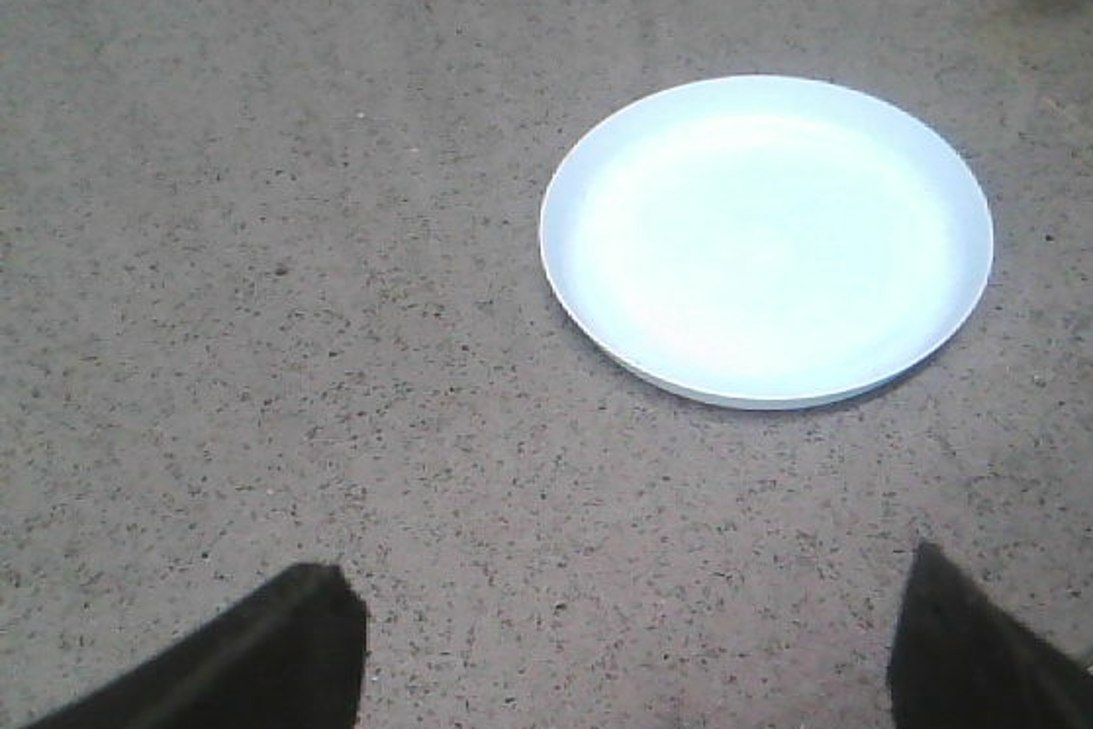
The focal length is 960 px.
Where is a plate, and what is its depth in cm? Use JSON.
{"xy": [764, 240], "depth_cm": 40.5}
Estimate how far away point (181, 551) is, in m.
0.341
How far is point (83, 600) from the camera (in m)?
0.333
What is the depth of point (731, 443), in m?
0.353
